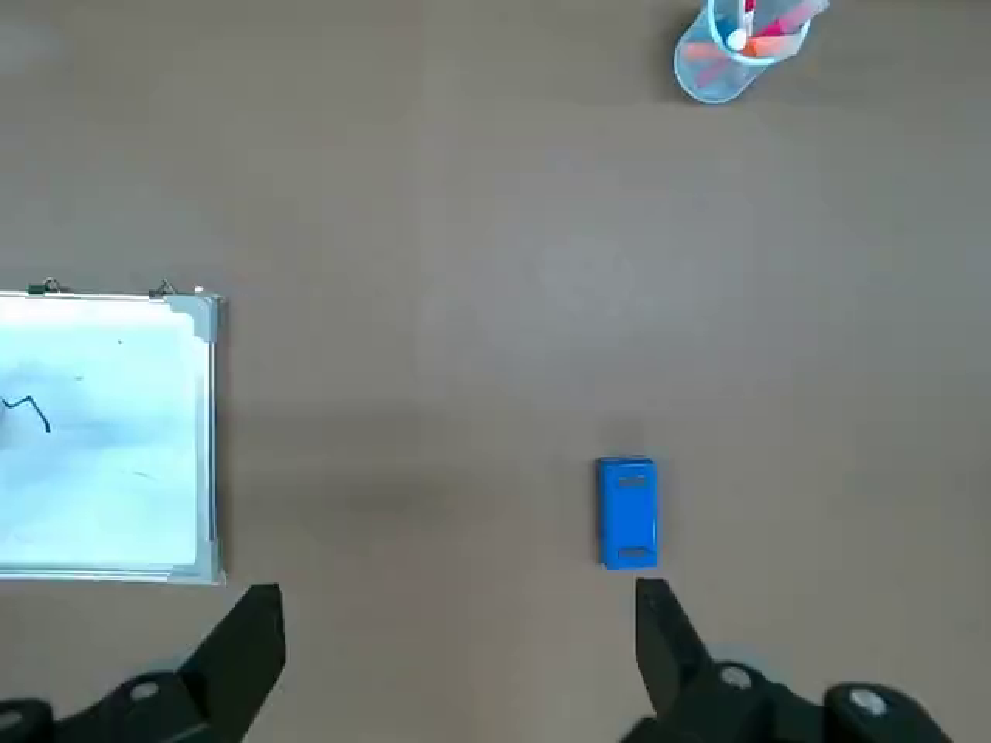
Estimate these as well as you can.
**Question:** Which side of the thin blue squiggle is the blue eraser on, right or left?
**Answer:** right

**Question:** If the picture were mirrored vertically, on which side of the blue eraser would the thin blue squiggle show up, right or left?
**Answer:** left

